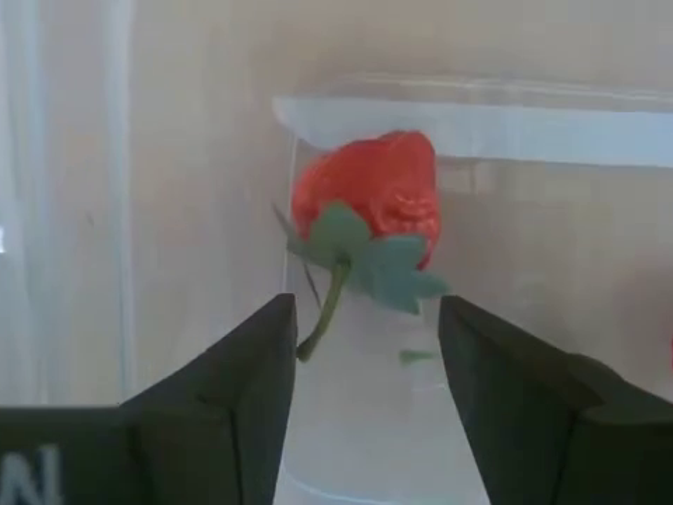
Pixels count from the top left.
hey which is further back, the surface at 606,335 or the red strawberry at 370,190
(a) the red strawberry at 370,190
(b) the surface at 606,335
b
How far would I have to move to get from the surface at 536,202 to the red strawberry at 370,190 in a straight line?
(a) 9.9cm
(b) 21.6cm
(c) 4.6cm
c
i need the depth for the surface at 281,115
(a) 3.0cm
(b) 11.2cm
(c) 4.7cm
(d) 7.3cm
b
Is the gap between the camera and the surface at 21,219 smaller than 20cm?
(a) Yes
(b) No
a
The surface at 536,202 — depth?
(a) 6.8cm
(b) 11.6cm
(c) 3.9cm
b
Check whether the distance from the camera to the surface at 369,240 exceeds 5.2cm.
(a) Yes
(b) No
a
